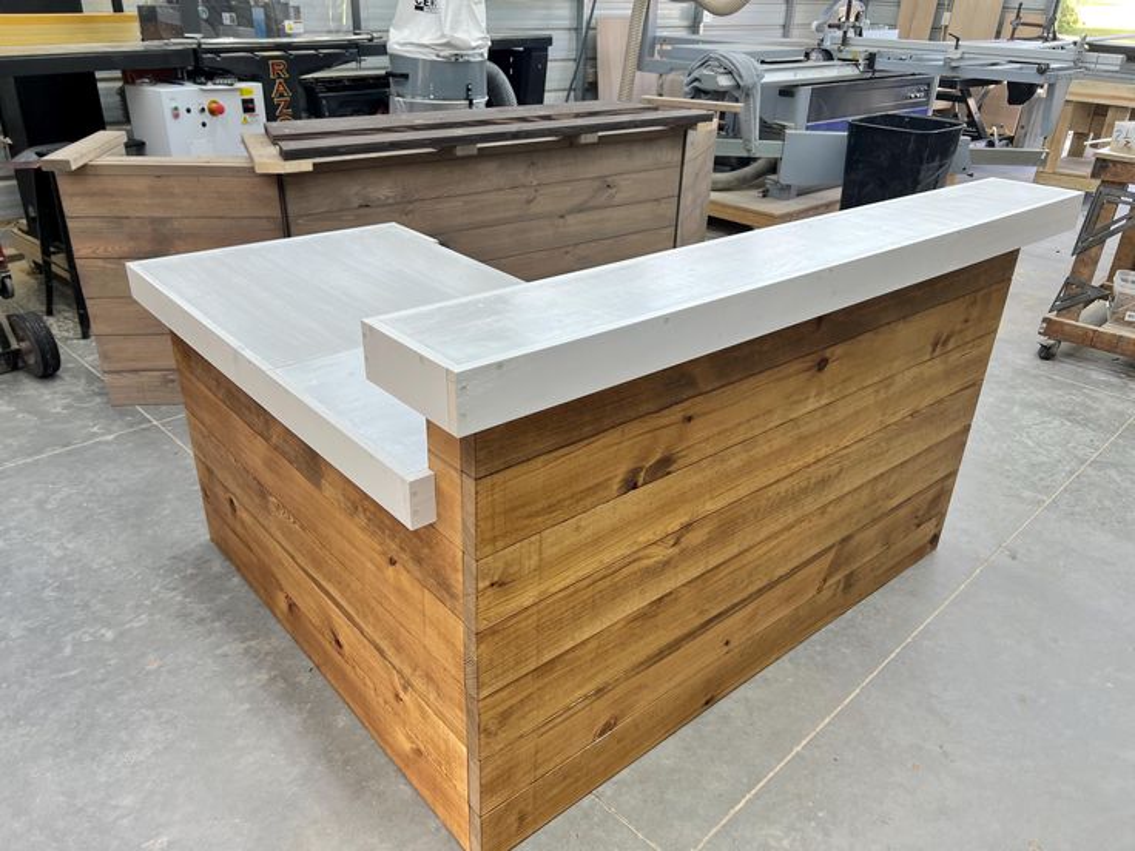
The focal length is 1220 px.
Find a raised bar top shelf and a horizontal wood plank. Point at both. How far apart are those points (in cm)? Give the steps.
Raised bar top shelf: pixel (685, 302), depth ≈ 259.3 cm
Horizontal wood plank: pixel (716, 369), depth ≈ 288.5 cm
Offset across the image ≈ 16.3 cm
Depth offset = 288.5 - 259.3 = 29.2 cm
Distance = √(offset across the image² + depth offset²) = √(16.3² + 29.2²) = 33.4 cm
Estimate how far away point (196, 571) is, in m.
4.109
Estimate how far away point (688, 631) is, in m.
3.263
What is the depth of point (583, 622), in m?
2.879
